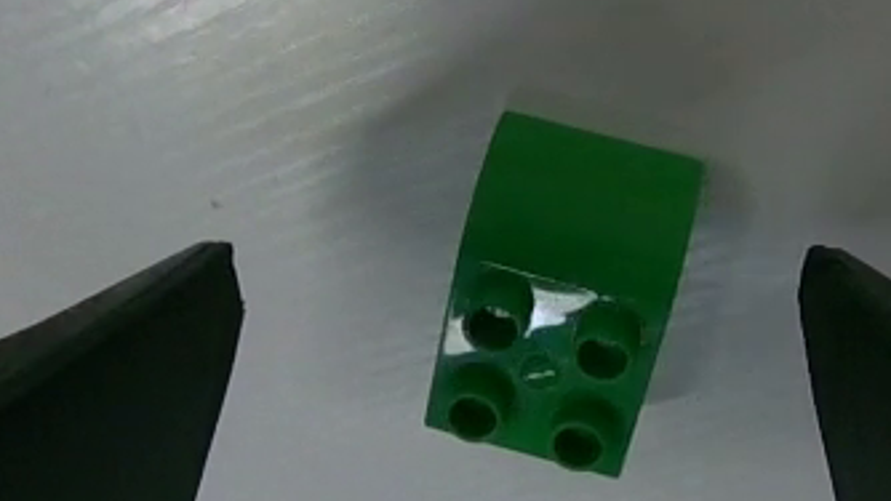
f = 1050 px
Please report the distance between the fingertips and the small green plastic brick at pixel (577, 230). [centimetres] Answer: 1.1
